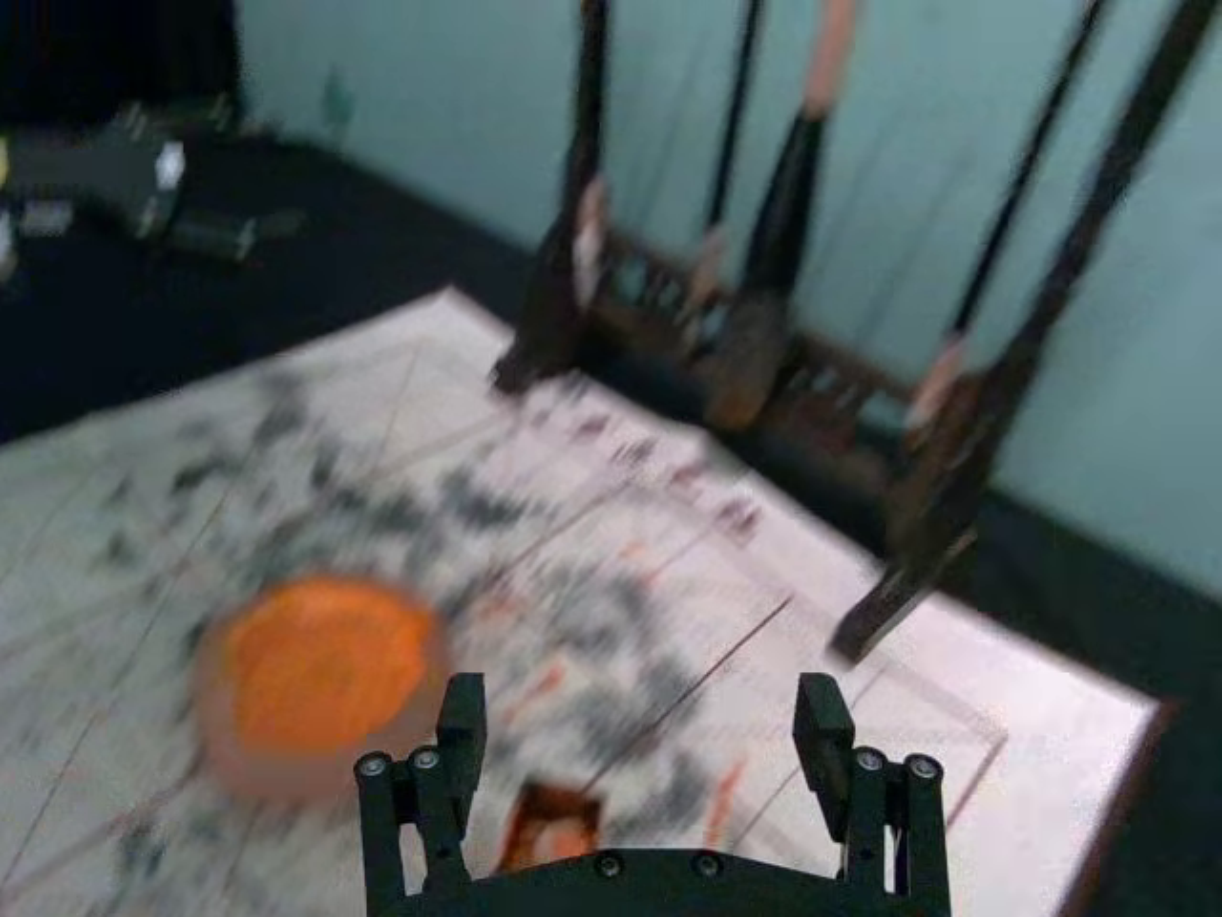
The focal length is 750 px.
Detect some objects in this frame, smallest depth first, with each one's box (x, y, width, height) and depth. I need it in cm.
1. paint brush: [907, 0, 206, 441]; 28.0 cm
2. orange paint dish: [195, 575, 254, 227]; 28.6 cm
3. paint brush: [705, 0, 152, 430]; 32.9 cm
4. wooden brush rack: [495, 0, 727, 661]; 34.5 cm

